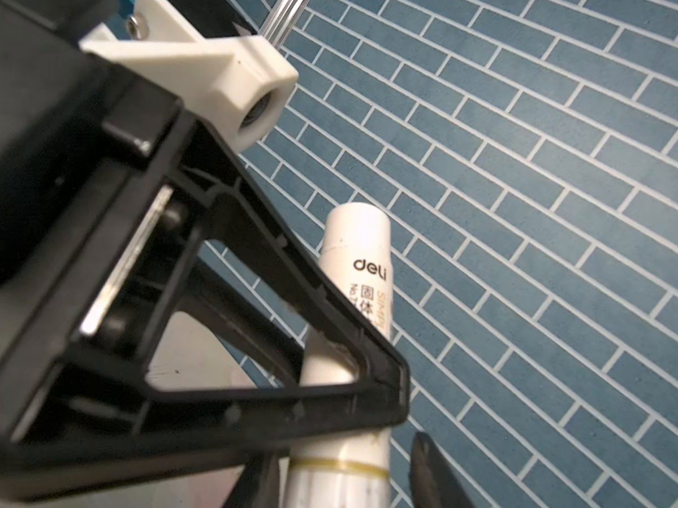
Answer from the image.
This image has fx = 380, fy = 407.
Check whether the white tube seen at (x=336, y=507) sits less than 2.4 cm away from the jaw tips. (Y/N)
Y
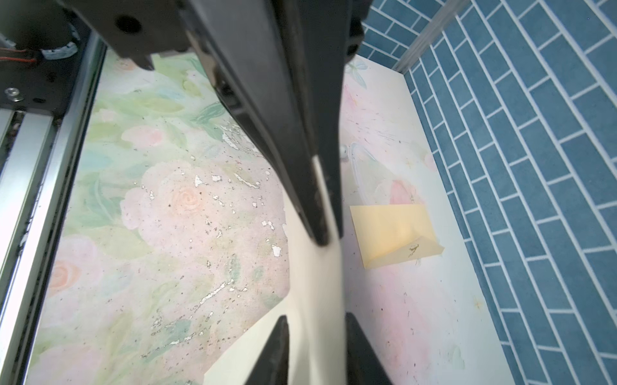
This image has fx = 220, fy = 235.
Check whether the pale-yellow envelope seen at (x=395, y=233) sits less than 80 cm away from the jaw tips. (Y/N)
Y
